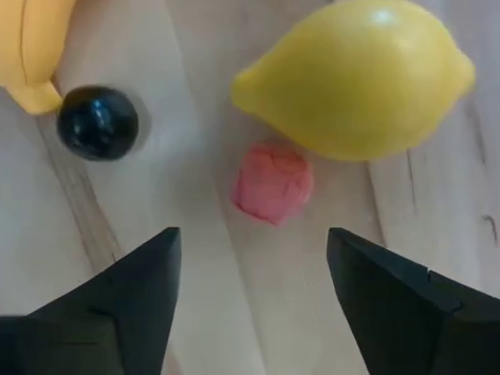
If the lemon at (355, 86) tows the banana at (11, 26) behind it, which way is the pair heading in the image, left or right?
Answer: Right
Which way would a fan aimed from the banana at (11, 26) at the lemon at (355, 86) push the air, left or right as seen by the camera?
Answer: Right
